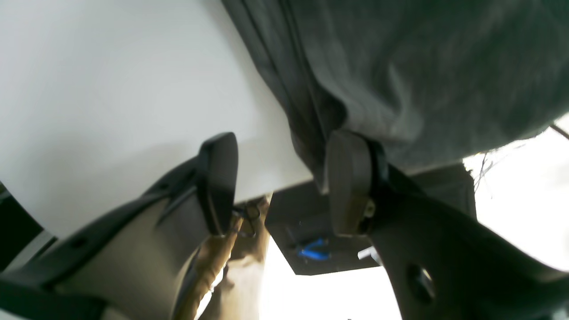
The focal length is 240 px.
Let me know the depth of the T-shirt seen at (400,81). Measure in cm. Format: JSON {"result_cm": 13.5}
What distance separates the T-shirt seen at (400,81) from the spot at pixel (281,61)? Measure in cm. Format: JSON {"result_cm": 6.8}
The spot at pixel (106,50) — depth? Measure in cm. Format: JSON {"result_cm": 15.7}
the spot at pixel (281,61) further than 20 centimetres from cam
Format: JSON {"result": false}
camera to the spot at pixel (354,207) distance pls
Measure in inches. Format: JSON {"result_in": 3.1}
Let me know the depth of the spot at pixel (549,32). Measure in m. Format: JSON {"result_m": 0.110}
